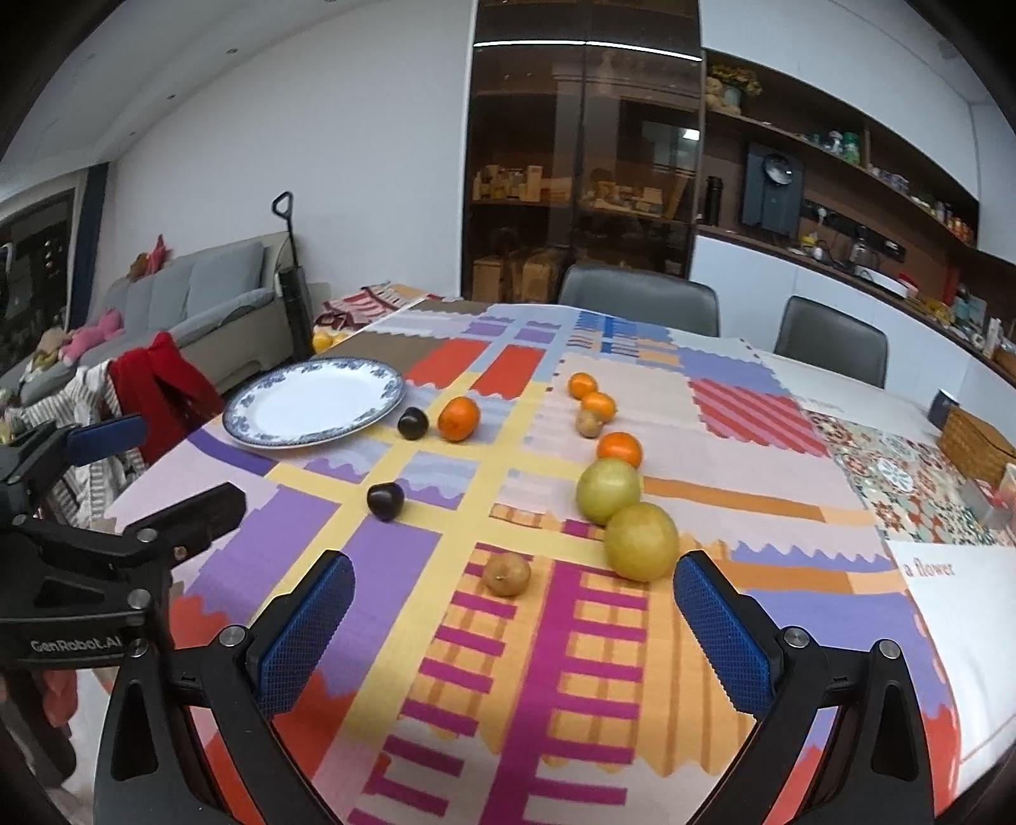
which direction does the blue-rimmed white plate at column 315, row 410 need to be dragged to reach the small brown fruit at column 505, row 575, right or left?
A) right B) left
A) right
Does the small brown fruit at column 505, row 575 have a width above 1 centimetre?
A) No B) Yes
B) Yes
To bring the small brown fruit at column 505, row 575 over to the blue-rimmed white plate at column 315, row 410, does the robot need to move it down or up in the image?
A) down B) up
B) up
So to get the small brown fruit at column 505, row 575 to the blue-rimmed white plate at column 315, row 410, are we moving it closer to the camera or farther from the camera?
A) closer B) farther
B) farther
